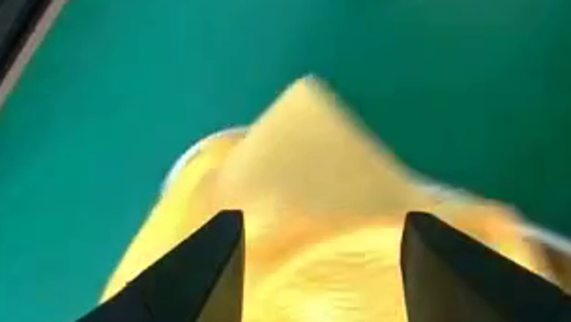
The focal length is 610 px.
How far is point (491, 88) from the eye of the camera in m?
0.232

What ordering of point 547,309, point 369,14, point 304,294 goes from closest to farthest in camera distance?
point 547,309 < point 304,294 < point 369,14

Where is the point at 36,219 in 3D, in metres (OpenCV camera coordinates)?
(-0.109, 0.026, 0.260)

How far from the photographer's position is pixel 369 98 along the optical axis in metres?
0.237

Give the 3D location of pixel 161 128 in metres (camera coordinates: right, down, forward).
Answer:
(-0.051, -0.014, 0.247)

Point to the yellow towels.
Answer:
[330,171]

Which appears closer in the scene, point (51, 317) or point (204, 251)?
point (204, 251)

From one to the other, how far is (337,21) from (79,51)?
0.350ft

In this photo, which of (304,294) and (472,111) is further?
(472,111)

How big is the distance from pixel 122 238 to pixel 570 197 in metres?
0.180

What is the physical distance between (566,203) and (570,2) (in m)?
0.075

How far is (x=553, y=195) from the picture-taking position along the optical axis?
237mm

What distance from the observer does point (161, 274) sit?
0.078 metres

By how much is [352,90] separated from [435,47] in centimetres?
3.5

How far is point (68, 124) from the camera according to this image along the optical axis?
9.89 inches

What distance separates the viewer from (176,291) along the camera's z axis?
0.242 feet

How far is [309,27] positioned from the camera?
235 mm

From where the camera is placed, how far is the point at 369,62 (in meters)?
0.235
